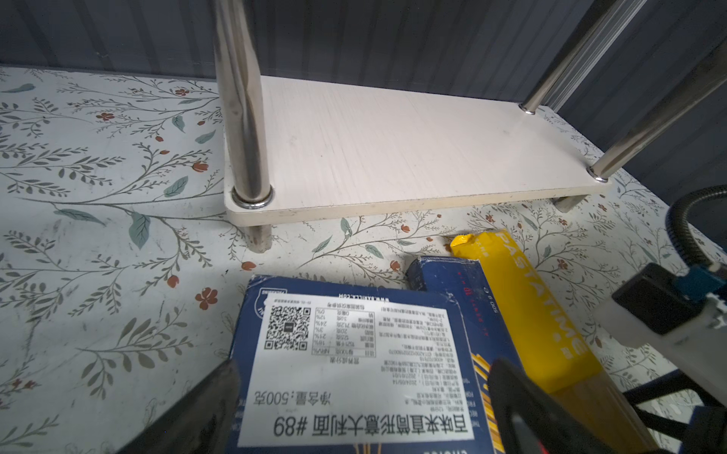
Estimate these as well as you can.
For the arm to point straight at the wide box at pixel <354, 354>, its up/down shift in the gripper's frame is 3 centimetres down.
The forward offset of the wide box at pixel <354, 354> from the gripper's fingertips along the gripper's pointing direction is 3 centimetres.
